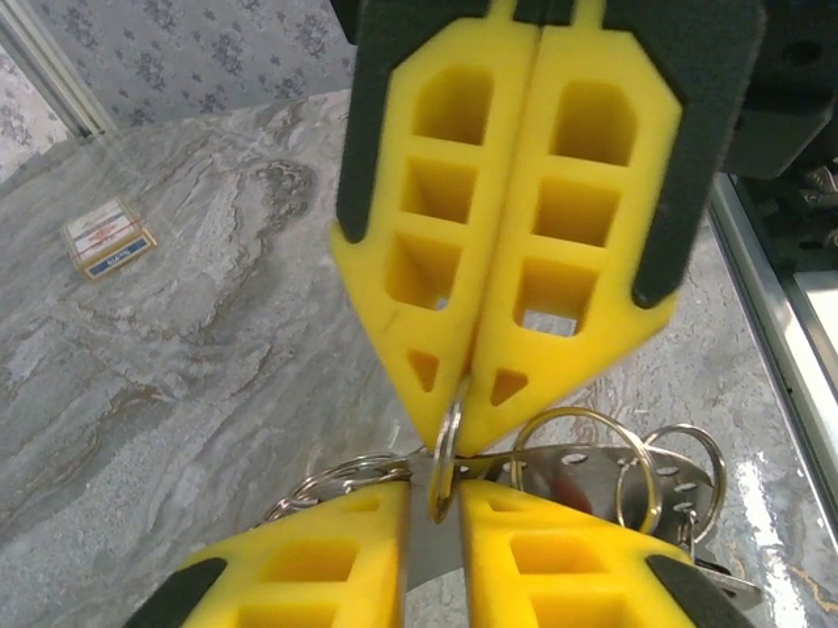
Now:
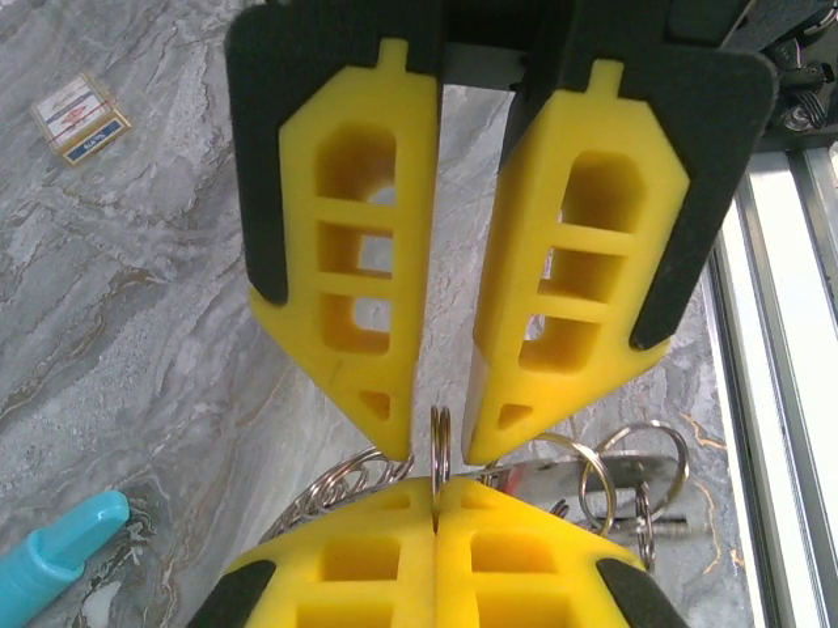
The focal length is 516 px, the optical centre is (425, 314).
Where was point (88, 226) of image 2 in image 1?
[98, 341]
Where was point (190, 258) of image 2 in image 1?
[203, 375]
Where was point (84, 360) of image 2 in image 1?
[68, 488]
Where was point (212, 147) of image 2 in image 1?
[237, 264]
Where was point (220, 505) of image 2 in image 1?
out of view
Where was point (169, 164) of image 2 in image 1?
[191, 279]
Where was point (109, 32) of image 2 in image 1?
[148, 163]
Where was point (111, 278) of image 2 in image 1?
[114, 395]
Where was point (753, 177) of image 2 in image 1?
[811, 293]
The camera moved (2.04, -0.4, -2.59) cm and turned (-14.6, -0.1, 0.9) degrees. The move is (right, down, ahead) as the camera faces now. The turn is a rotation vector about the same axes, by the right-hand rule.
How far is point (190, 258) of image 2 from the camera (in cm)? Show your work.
Same point in image 1: (203, 375)
Lens distortion: small
With the camera's turn undone = (203, 375) rotated by (14.6, 0.1, -0.9) degrees = (204, 246)
Shift in x = 204 − 190 = 14 px
Pixels from centre = 204 − 425 = -221 px
Depth = (focal length × move right − pixels from centre × move ahead) / shift = (516 × 2.04 − (-221) × (-2.59)) / 14 = (1052.64 − 572.39) / 14 = 480.25 / 14 = 34.3 cm
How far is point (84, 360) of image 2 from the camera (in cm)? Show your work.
Same point in image 1: (68, 488)
Lens distortion: small
With the camera's turn undone = (68, 488) rotated by (14.6, 0.1, -0.9) degrees = (89, 355)
Shift in x = 89 − 84 = 5 px, too small to triangulate
Depth ≈ 32.5 cm
